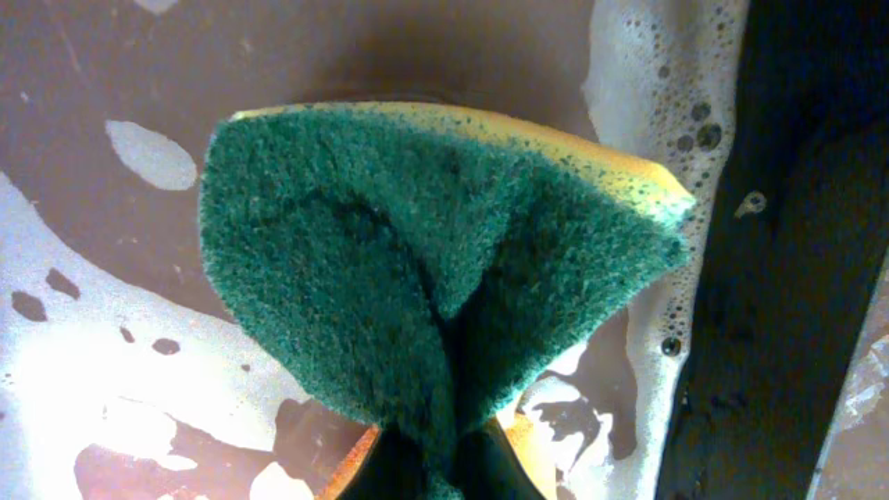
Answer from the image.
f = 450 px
What's the distance to the sponge near (x=434, y=236) from the camera position? Report lengths in centimetres. Maybe 7.4 cm.
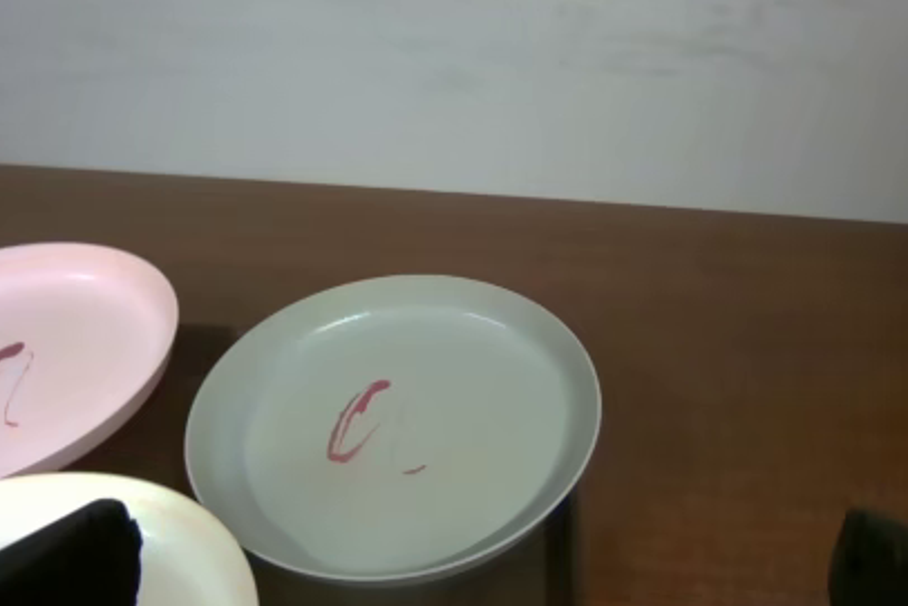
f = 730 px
What's the distance to the round white shallow plate near (x=394, y=414) from the camera position? Report lengths in centimetres. Maybe 35.1 cm.
